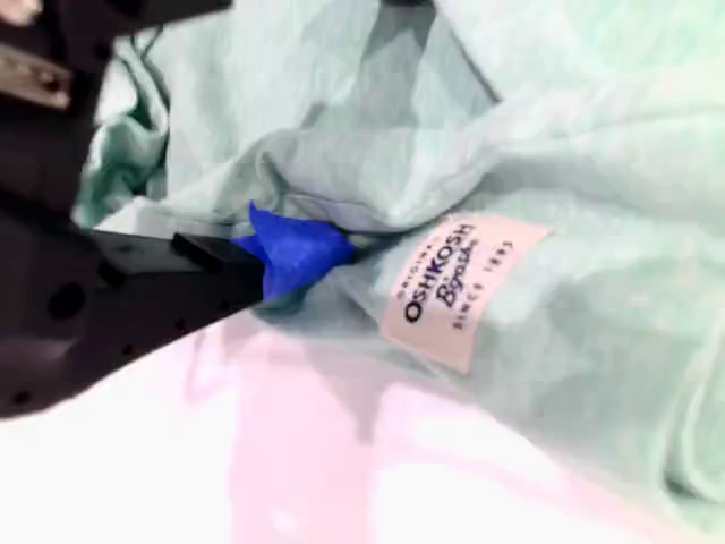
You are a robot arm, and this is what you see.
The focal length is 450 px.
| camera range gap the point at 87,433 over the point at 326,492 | 10.0 cm. |
